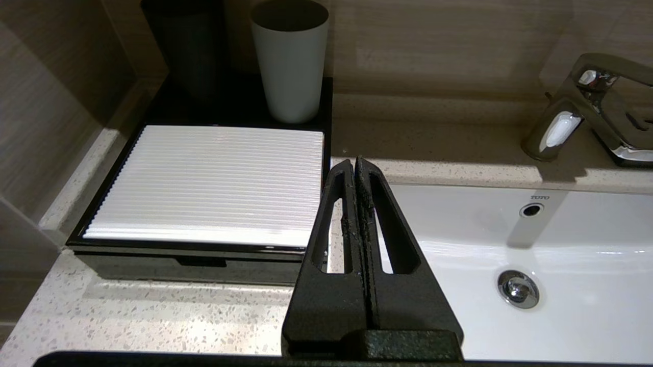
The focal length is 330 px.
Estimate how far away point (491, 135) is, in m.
0.46
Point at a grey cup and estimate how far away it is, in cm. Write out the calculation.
Position in the image: (289, 21)
Endpoints: (258, 61), (324, 61)
Span in the image = 324 - 258 = 66 px
Actual span ~ 6.6 cm
Distance = focal length * actual span / span in the image = 330 * 6.6 / 66 = 33.0 cm
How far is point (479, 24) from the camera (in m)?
0.38
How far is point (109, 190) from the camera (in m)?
0.30
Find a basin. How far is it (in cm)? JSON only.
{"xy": [579, 246], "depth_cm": 49.7}
